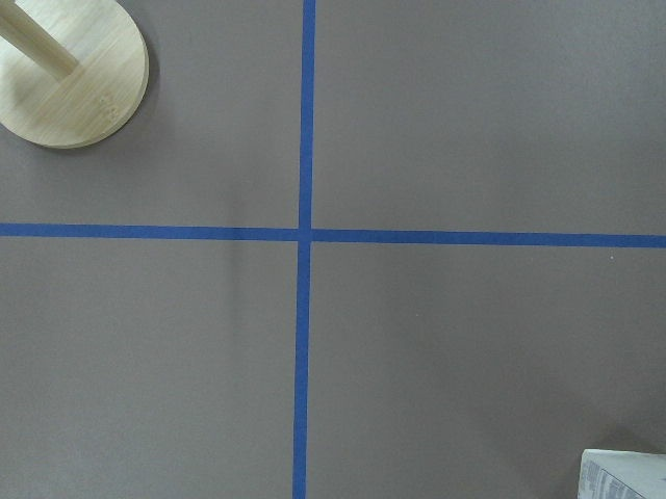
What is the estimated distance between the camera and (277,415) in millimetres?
375

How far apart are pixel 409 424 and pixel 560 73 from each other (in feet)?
1.004

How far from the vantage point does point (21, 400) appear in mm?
373

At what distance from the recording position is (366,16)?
391 mm

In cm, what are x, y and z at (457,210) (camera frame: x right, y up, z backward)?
(9.8, 3.3, -38.5)

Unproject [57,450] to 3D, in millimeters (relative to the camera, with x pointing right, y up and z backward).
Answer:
(-213, -153, -372)

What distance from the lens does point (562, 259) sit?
38.4 cm

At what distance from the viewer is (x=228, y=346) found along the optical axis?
1.237 ft

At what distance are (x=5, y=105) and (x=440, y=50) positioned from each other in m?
0.344

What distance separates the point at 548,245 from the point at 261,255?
8.96 inches

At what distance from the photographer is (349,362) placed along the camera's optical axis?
0.378m

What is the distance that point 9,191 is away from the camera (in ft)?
1.250

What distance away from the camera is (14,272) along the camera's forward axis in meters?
0.378

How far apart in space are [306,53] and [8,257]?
28.5cm

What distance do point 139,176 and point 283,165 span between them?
11.4 cm

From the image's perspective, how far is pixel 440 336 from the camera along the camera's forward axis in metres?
0.380

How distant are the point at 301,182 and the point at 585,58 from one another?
0.252 m

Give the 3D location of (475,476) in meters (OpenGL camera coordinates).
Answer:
(0.110, -0.174, -0.375)
